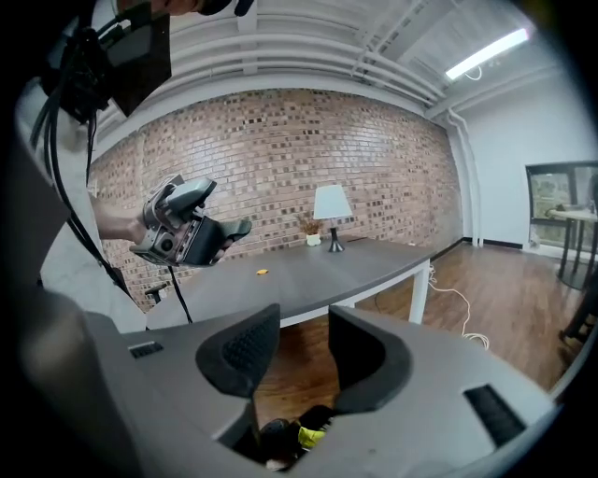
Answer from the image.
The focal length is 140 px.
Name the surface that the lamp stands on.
A grey tabletop.
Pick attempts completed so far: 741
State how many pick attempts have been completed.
741 pick attempts have been completed.
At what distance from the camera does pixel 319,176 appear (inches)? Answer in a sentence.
Along the camera's viewing axis, pixel 319,176 is 48.1 in out.
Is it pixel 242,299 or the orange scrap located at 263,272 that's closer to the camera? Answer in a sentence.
Out of pixel 242,299 and the orange scrap located at 263,272, closest to the camera is pixel 242,299.
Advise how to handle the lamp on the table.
Grip the lamp by its dark base and keep it upright, taking care not to crush the shade.
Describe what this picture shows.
A wide-angle view from a gripper shows a grey table with a white-shaded lamp and a small potted plant in a room with a brick wall, with another gripper device at the left.
